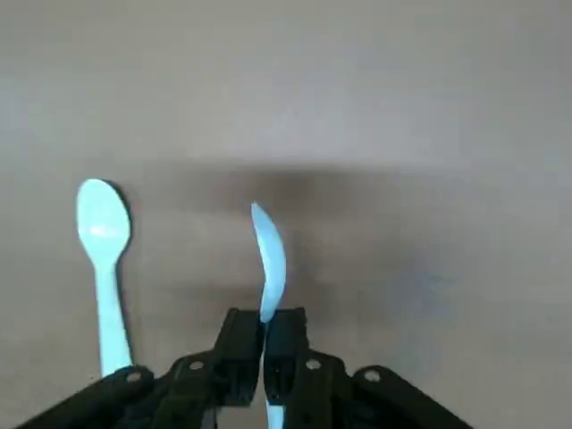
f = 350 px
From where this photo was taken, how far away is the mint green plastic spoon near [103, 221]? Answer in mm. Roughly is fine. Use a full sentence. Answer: Relative to the camera, the mint green plastic spoon near [103, 221] sits at a depth of 219 mm.
